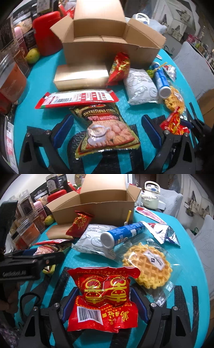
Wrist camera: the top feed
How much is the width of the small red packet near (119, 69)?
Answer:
Roughly 1.3 in.
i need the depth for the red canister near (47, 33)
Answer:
About 5.9 in.
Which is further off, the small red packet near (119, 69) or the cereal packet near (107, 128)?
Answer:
The small red packet, by depth.
